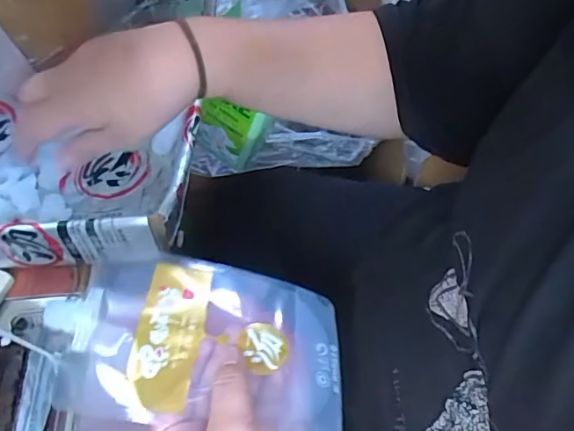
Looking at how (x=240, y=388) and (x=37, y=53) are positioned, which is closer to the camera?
(x=240, y=388)

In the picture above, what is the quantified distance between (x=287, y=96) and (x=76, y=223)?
0.649 feet

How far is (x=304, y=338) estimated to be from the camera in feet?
1.11

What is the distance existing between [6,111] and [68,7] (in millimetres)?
99

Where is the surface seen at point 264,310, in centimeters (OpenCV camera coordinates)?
(-1.6, 6.6, 34.0)

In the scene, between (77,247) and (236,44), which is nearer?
(236,44)

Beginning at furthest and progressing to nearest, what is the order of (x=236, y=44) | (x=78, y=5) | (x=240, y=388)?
(x=78, y=5) → (x=236, y=44) → (x=240, y=388)

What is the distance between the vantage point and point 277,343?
12.80 inches

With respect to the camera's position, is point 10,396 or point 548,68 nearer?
point 548,68

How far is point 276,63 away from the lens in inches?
13.98

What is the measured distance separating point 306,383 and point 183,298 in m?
0.10

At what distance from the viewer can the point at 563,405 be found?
0.641 ft

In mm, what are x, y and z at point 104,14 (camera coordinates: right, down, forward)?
(-147, -161, 391)

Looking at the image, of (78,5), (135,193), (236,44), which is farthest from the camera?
(135,193)

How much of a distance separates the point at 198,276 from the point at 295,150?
405 millimetres

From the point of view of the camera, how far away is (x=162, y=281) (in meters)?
0.33

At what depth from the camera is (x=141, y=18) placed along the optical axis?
419 mm

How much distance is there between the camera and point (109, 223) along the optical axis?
15.26 inches

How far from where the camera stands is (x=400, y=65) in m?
0.38

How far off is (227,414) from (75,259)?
0.23 metres

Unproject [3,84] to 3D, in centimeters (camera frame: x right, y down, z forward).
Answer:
(-22.0, -10.1, 37.4)

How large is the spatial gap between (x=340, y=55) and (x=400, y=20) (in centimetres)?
5.5

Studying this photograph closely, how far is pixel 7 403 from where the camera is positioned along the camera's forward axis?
34.2 cm
